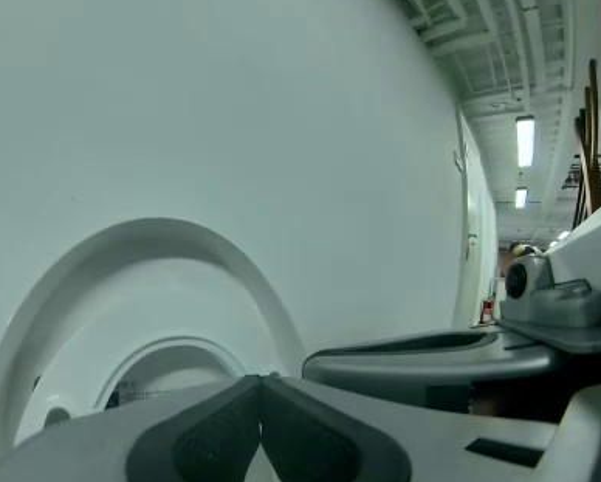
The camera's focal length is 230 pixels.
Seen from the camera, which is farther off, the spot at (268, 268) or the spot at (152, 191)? spot at (268, 268)
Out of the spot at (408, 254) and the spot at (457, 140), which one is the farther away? spot at (457, 140)
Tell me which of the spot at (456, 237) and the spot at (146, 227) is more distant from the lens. spot at (456, 237)
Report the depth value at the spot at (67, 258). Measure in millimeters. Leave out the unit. 149
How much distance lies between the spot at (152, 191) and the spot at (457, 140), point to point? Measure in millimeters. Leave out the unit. 1898
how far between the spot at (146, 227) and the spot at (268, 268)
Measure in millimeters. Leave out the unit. 188
